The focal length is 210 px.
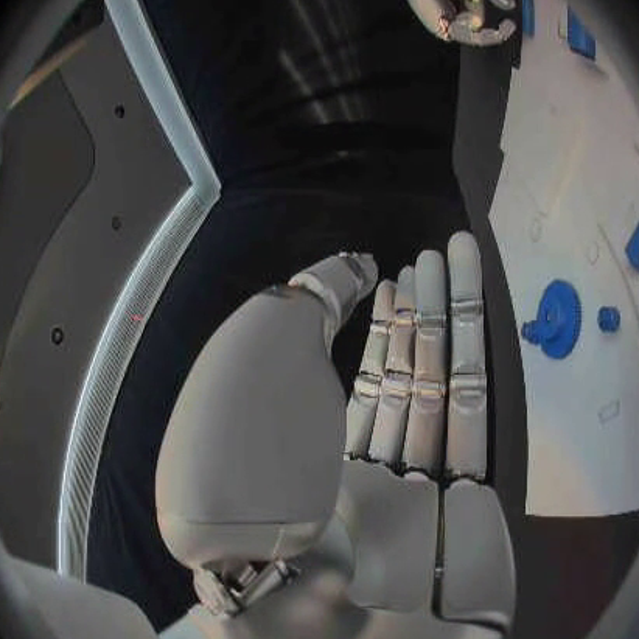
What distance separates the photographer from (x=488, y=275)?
0.347 metres

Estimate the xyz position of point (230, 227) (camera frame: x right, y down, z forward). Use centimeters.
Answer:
(-55.0, -46.2, 120.7)

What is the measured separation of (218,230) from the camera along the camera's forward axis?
4.121 ft

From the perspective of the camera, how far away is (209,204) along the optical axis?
1519 millimetres

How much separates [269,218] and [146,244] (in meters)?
0.904

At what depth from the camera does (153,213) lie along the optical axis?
1174 mm

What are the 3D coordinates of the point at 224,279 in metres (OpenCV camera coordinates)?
(-0.471, -0.166, 0.985)

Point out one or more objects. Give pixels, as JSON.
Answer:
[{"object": "gear", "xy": [558, 317]}]

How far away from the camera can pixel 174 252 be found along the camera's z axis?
1264 mm

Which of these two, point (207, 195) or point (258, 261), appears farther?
point (207, 195)

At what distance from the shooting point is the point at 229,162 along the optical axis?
1503mm

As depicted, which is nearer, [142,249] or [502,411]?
[502,411]

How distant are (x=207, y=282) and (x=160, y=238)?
2.008ft

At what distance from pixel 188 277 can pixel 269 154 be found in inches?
33.98

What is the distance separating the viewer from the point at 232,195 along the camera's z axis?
1474mm

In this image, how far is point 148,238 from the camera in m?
1.142

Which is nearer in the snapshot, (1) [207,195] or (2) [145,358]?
(2) [145,358]

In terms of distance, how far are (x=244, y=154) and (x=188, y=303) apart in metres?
1.031
